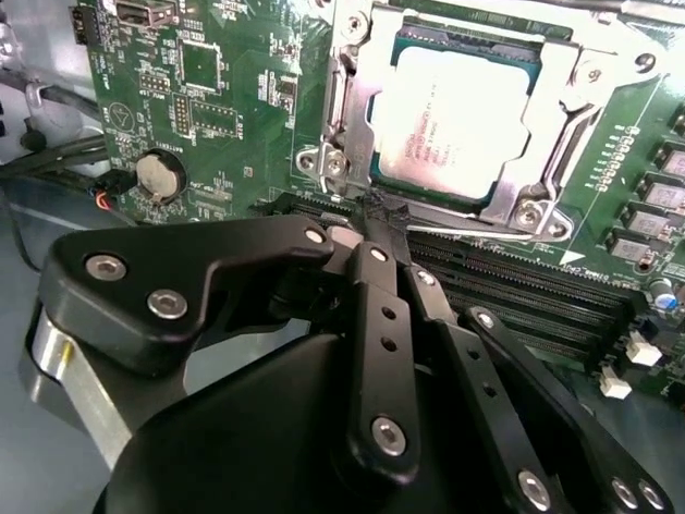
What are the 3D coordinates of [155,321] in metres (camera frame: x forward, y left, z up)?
(0.068, 0.029, -0.010)

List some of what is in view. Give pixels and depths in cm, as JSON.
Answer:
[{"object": "cpu cover", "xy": [346, 98], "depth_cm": 14.2}]

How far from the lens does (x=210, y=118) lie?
16.8 centimetres

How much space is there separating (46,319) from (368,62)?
4.32 inches

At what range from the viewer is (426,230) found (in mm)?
164

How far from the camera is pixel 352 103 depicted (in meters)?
0.142

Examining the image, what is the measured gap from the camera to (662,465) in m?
0.155

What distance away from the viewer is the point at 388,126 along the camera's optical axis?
0.463 ft

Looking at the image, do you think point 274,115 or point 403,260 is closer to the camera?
point 403,260

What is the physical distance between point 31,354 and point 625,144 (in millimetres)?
160

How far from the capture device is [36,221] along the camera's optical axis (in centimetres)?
21.7

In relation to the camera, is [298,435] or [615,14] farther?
[615,14]

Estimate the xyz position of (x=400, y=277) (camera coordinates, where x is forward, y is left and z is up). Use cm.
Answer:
(12.7, -1.7, -0.6)

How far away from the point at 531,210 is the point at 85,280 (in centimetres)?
12.9

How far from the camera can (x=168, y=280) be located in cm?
7.6

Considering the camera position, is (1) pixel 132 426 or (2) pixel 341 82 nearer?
(1) pixel 132 426

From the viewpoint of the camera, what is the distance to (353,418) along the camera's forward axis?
0.210ft

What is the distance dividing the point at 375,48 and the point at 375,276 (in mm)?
71
